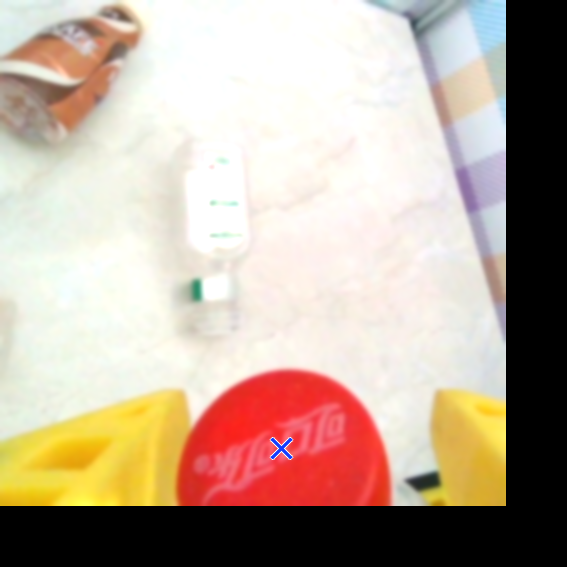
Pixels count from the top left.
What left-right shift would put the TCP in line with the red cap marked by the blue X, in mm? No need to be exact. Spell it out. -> left: five millimetres
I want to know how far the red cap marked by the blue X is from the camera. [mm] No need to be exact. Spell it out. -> sixty-seven millimetres
